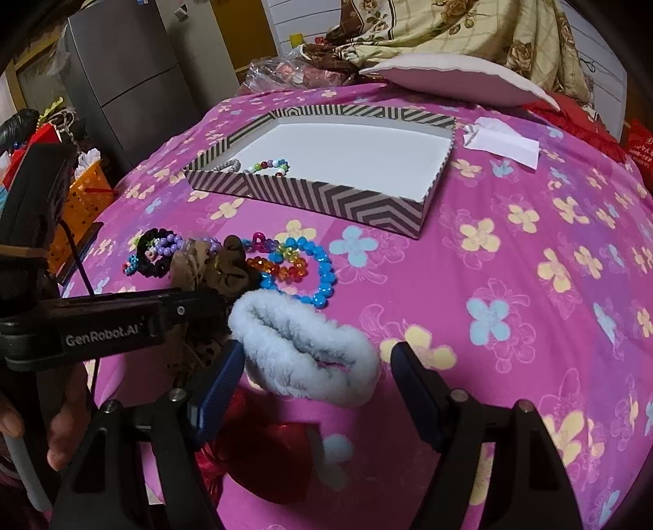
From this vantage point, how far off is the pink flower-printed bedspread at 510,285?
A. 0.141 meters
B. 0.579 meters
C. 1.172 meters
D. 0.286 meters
A
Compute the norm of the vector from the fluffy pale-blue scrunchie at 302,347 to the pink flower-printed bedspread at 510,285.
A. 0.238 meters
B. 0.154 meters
B
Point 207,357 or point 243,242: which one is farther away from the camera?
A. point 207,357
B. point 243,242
B
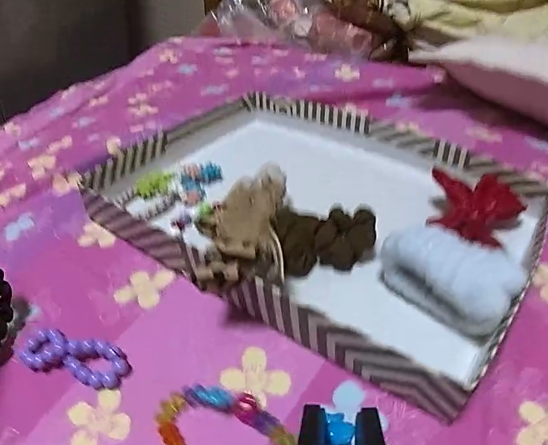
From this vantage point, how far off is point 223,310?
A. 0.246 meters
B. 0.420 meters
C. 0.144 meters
A
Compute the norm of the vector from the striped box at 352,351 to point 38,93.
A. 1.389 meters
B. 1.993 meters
A
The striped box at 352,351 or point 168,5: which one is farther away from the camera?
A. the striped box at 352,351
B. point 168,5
B
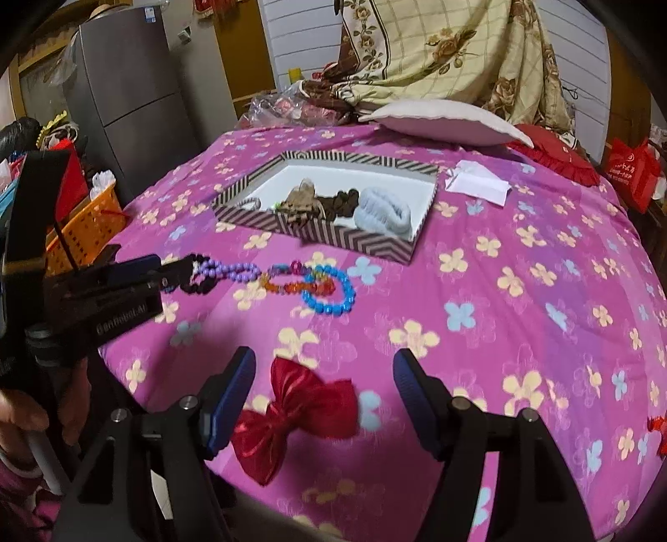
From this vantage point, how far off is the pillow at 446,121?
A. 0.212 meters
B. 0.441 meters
B
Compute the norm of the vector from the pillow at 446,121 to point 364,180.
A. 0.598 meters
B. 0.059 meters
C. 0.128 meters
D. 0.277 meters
D
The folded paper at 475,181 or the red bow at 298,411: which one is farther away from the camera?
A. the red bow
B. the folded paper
B
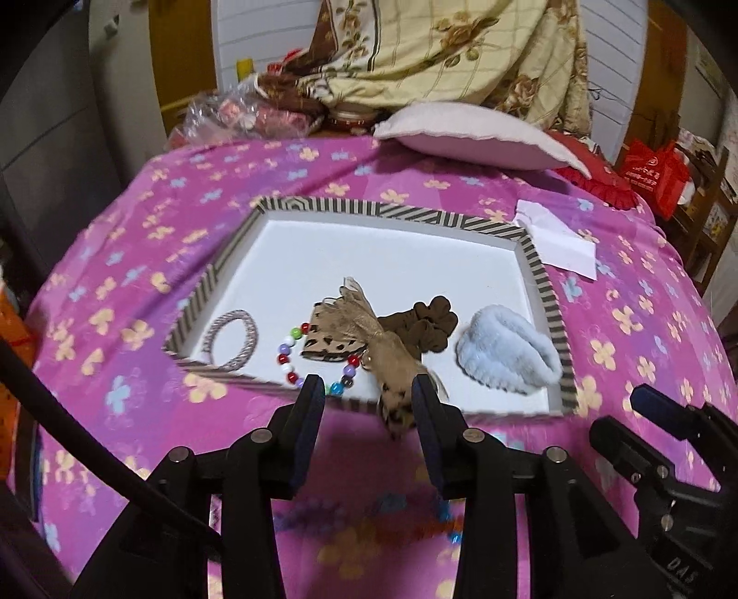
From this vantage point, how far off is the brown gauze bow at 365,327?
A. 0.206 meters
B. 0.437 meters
A
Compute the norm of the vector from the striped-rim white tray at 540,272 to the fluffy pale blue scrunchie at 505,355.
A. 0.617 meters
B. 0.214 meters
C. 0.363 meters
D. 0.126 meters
D
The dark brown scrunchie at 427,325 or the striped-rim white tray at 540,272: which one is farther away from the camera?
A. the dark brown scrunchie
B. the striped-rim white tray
B
